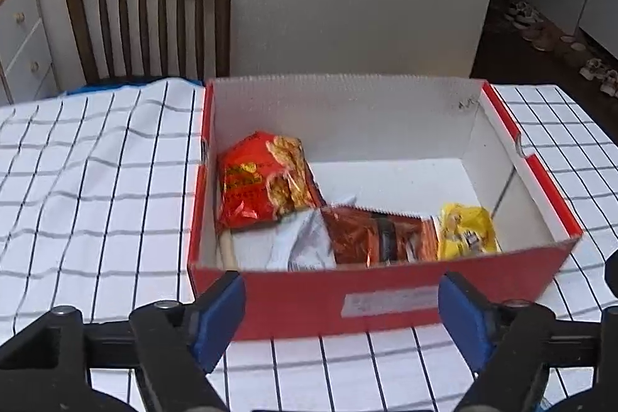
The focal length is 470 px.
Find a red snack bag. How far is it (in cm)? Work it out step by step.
Location: (263, 183)
Endpoints: (246, 137), (274, 221)
Apparent span = sqrt((274 - 246)**2 + (221 - 137)**2) = 89 px
Actual span ~ 8.4 cm
Distance = focal length * actual span / apparent span = 470 * 8.4 / 89 = 44.4 cm
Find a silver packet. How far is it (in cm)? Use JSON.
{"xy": [301, 243], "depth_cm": 38.6}
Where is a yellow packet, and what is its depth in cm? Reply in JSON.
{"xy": [468, 230], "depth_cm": 38.1}
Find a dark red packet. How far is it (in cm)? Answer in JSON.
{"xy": [380, 236], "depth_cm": 36.9}
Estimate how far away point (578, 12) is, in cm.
244.6
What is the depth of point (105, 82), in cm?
116.0
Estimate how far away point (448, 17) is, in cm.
136.5
